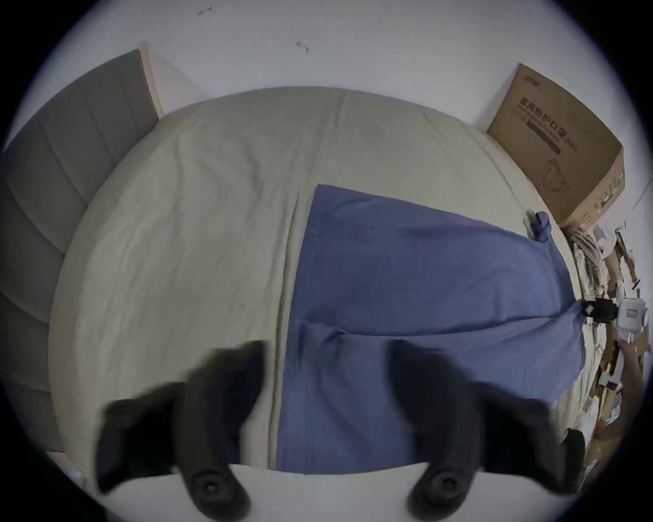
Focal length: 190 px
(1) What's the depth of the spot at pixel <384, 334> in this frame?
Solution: Approx. 0.157 meters.
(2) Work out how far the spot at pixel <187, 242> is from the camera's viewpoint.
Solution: Approx. 0.184 meters.
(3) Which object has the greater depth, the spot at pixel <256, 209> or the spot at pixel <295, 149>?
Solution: The spot at pixel <295, 149>.
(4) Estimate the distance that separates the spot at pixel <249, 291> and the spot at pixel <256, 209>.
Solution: Approx. 0.098 meters.
